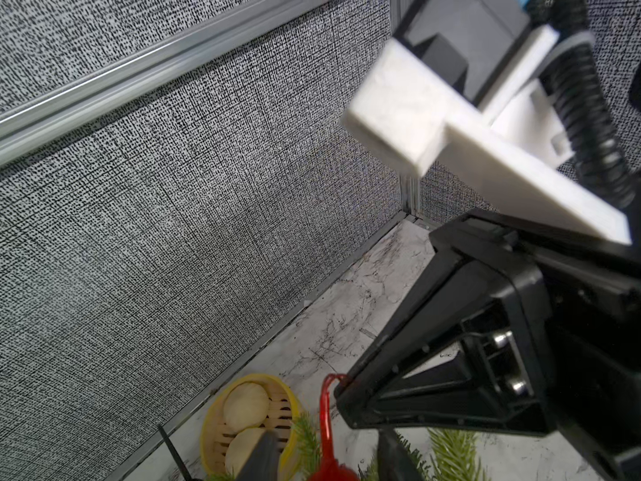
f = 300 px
Depth-wise, along the approach, the yellow-rimmed basket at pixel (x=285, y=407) lies in front of the fingers by 293 mm.
Laterally, the yellow-rimmed basket lies away from the gripper tips by 58 mm to the left.
